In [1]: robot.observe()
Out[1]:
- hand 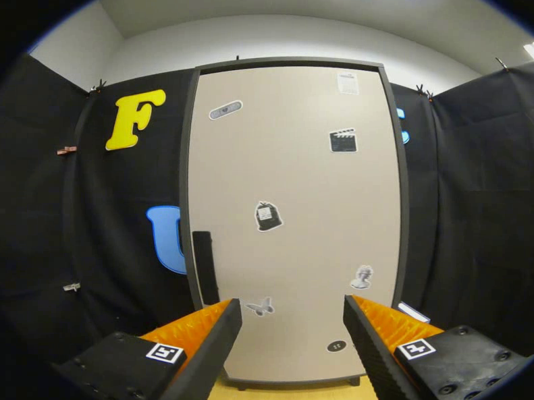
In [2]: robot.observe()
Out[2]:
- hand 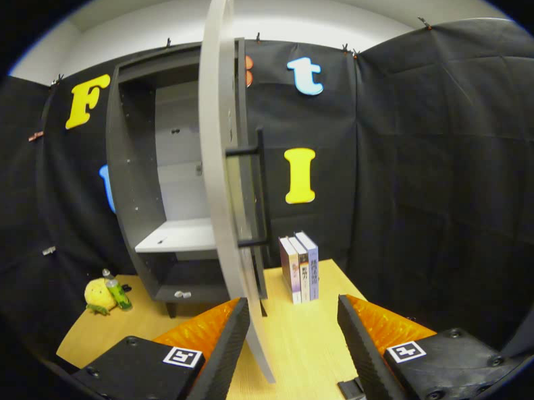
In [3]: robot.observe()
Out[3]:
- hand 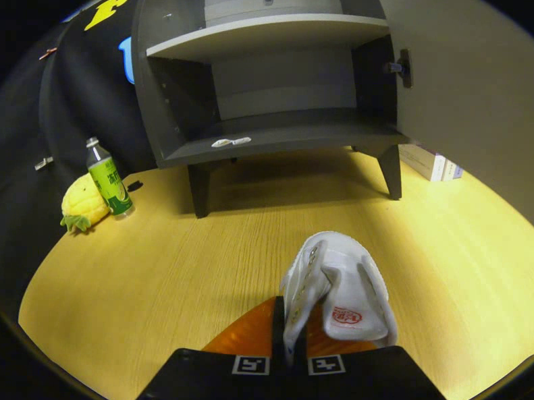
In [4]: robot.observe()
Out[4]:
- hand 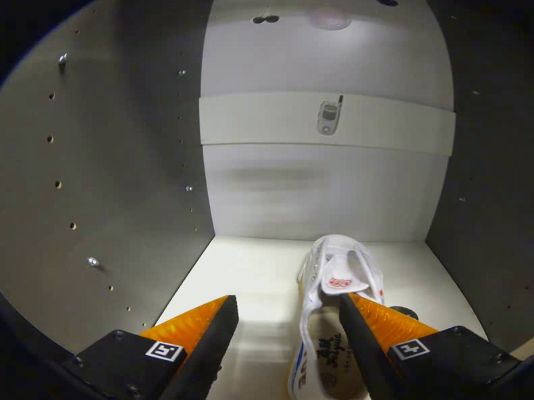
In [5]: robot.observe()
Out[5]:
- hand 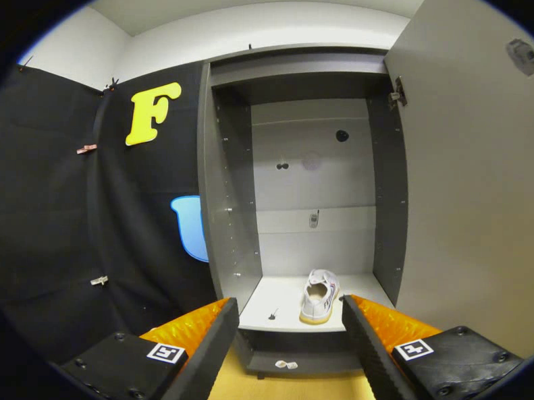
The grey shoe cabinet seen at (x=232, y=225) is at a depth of 0.48 m.
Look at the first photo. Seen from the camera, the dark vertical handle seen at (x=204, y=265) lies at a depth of 0.34 m.
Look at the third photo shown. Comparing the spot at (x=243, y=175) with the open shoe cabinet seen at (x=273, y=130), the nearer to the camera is the open shoe cabinet seen at (x=273, y=130).
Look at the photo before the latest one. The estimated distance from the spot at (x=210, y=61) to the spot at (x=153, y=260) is 0.28 m.
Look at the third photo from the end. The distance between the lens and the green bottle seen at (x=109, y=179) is 0.38 m.
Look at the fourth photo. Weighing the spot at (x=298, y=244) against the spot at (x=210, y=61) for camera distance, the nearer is the spot at (x=210, y=61).
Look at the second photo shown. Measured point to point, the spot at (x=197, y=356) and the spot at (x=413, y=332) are 0.09 m apart.
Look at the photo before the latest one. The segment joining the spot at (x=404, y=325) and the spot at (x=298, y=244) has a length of 0.24 m.
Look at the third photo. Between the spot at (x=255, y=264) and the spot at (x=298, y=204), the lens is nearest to the spot at (x=255, y=264).
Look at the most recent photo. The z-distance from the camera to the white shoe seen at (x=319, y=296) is 0.45 m.
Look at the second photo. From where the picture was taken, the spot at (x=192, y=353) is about 0.06 m away.
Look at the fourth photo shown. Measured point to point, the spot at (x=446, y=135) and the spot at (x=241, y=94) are 0.28 m apart.
